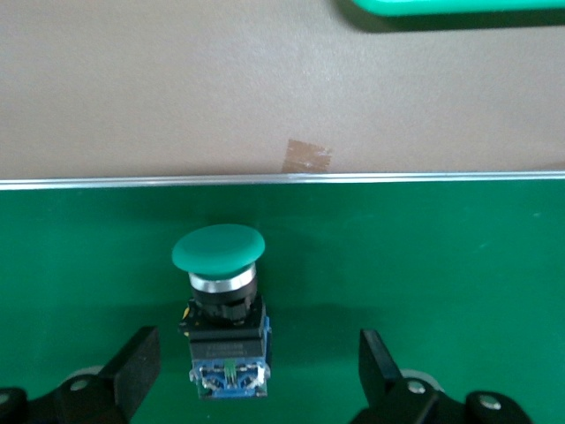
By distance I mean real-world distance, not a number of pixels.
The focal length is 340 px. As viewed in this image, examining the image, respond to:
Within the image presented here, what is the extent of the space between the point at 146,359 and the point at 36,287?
7.7 centimetres

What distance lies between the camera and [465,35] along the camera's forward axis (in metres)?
0.207

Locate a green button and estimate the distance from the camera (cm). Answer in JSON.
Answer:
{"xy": [218, 248], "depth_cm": 14.4}

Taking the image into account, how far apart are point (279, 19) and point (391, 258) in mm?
154

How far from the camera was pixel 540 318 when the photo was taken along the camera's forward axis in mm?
177

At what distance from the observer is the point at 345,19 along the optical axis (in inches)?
8.05

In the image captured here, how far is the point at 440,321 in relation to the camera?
6.94 inches

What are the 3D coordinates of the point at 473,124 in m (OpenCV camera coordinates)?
(0.123, -0.058, 0.221)

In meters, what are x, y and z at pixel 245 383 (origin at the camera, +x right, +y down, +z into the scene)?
(-0.017, 0.076, 0.151)

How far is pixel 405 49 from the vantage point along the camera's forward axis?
209 mm

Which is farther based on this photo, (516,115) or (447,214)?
(516,115)

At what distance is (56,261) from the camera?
16.4cm

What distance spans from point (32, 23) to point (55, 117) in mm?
54

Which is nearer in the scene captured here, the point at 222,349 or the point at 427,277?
the point at 222,349

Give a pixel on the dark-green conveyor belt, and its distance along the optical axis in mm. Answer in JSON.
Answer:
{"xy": [425, 265], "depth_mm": 168}

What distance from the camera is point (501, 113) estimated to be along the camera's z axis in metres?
0.219

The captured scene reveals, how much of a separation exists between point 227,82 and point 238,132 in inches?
1.21

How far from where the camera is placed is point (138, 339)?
13.5 centimetres

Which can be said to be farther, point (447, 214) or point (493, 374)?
point (493, 374)
